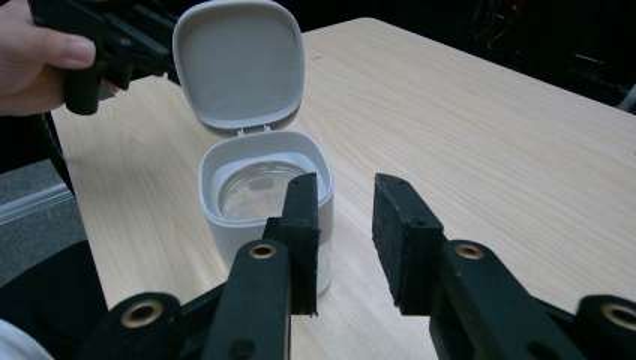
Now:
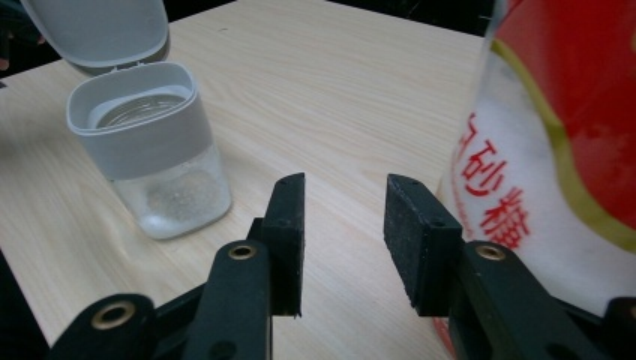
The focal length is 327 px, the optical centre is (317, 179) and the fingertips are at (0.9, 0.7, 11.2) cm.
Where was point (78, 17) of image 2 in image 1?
[219, 79]
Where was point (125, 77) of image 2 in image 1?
[251, 141]
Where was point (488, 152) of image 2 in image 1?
out of view
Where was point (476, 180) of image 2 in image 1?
out of view
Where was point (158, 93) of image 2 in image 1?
[279, 160]
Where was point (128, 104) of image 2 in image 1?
[248, 167]
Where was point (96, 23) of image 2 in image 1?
[234, 85]
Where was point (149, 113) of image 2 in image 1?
[265, 176]
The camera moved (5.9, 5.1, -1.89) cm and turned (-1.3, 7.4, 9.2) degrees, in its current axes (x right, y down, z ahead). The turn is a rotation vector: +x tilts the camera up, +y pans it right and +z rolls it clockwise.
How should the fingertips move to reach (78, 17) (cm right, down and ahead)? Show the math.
Same point in image 1: (219, 79)
Lens distortion: small
With the camera's turn undone = (219, 79) rotated by (1.3, -7.4, -9.2) degrees = (154, 87)
Disparity in x = 154 - 78 = 76 px
Pixels from centre = 154 - 317 = -163 px
Depth = (focal length * move right - pixels from centre * move ahead) / disparity = (327 * 5.9 - (-163) * (-1.89)) / 76 = (1929.3 - 308.07) / 76 = 1621.23 / 76 = 21.3 cm
Right of the camera ≈ -15.7 cm
Down from the camera ≈ -10.7 cm
Offset = (right, down, depth) - fingertips = (-15.7, -10.7, 21.3) - (0.9, 0.7, 11.2) = (-16.6, -11.4, 10.1) cm
Would closing now pinch that exact spot? no
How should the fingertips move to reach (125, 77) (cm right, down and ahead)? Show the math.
Same point in image 1: (251, 141)
Lens distortion: small
With the camera's turn undone = (251, 141) rotated by (1.3, -7.4, -9.2) degrees = (199, 147)
Disparity in x = 199 - 125 = 74 px
Pixels from centre = 199 - 317 = -118 px
Depth = (focal length * move right - pixels from centre * move ahead) / disparity = (327 * 5.9 - (-118) * (-1.89)) / 74 = (1929.3 - 223.02) / 74 = 1706.28 / 74 = 23.1 cm
Right of the camera ≈ -13.7 cm
Down from the camera ≈ -7.3 cm
Offset = (right, down, depth) - fingertips = (-13.7, -7.3, 23.1) - (0.9, 0.7, 11.2) = (-14.6, -8.0, 11.9) cm
Would closing now pinch that exact spot? no
